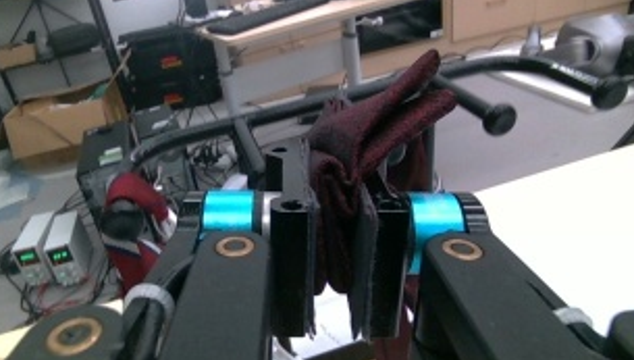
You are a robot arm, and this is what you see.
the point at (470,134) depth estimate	1.97 m
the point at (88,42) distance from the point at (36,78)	0.47 m
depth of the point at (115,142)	1.45 m
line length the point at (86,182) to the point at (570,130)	1.82 m
